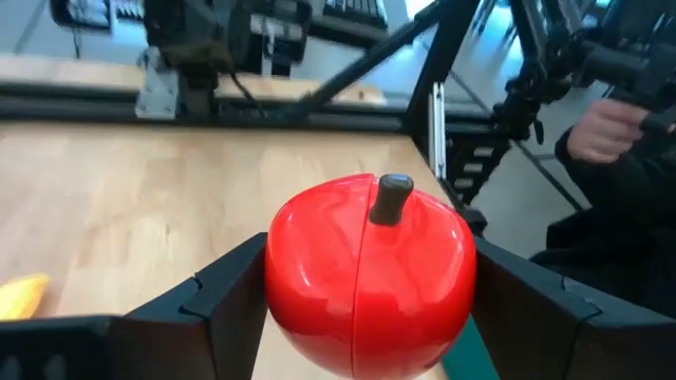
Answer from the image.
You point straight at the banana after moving 10.5 inches to the left and 4.4 inches down.
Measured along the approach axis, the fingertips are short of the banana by 5.1 inches.
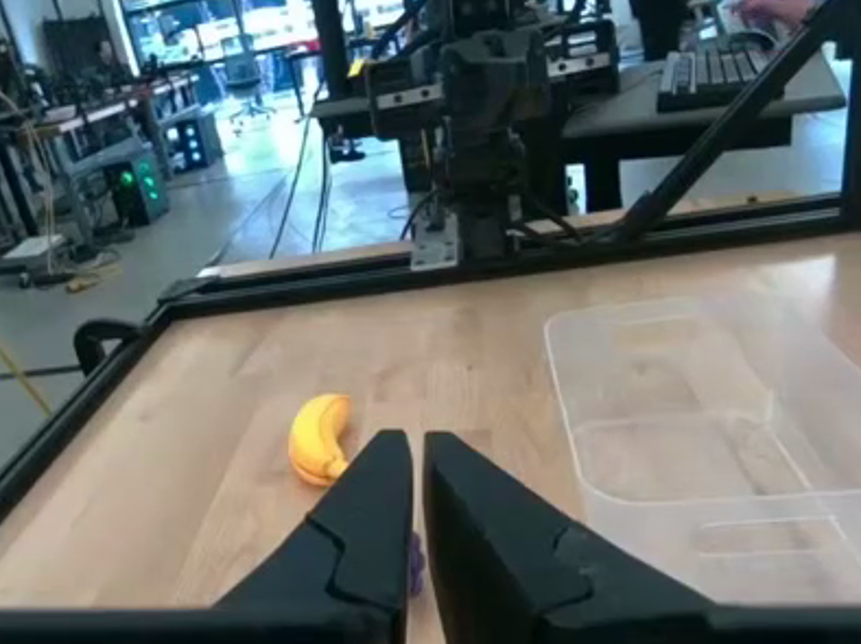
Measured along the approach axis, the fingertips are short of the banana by 12.6 inches.
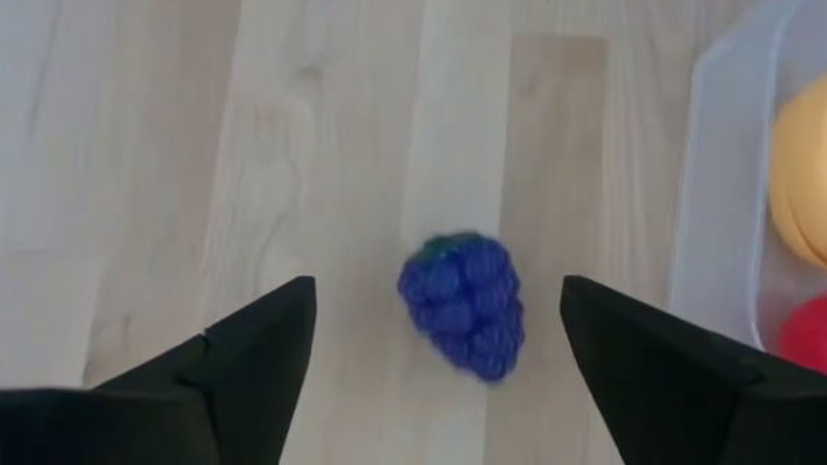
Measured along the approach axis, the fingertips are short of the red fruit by 2.2 inches.
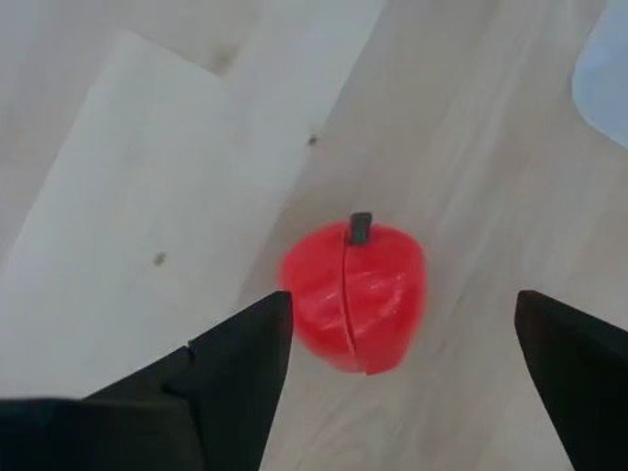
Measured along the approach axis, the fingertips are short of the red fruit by 1.5 inches.
